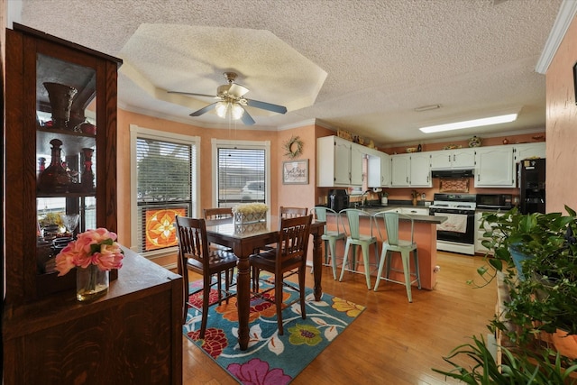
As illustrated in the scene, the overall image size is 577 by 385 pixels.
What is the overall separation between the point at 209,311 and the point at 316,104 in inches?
109

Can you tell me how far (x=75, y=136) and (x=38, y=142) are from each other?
13 centimetres

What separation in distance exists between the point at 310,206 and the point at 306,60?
2.28 metres

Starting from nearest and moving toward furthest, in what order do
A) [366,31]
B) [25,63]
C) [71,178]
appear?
1. [25,63]
2. [71,178]
3. [366,31]

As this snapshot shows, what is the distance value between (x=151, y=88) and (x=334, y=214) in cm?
283

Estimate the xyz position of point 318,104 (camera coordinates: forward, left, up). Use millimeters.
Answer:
(3217, -401, 1173)

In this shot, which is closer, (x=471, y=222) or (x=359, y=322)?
(x=359, y=322)

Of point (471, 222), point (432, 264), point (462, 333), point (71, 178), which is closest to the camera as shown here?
point (71, 178)

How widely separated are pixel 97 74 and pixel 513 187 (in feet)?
19.7

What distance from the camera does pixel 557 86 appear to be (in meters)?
1.85

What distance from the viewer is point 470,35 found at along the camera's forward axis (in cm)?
177

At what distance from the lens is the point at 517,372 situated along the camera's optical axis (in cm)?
60

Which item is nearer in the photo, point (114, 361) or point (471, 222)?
point (114, 361)

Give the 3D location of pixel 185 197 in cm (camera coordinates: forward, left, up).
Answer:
(385, 164, -9)

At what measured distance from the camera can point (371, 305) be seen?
8.55ft

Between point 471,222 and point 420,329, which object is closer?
point 420,329

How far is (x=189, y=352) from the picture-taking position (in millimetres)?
1873

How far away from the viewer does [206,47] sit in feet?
6.84

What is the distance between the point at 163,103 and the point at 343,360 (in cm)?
340

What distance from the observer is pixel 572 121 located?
1567mm

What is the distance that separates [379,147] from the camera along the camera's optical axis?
235 inches

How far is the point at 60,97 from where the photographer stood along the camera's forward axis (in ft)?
3.25

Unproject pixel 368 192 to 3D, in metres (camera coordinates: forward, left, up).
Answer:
(5.66, -1.86, 0.00)
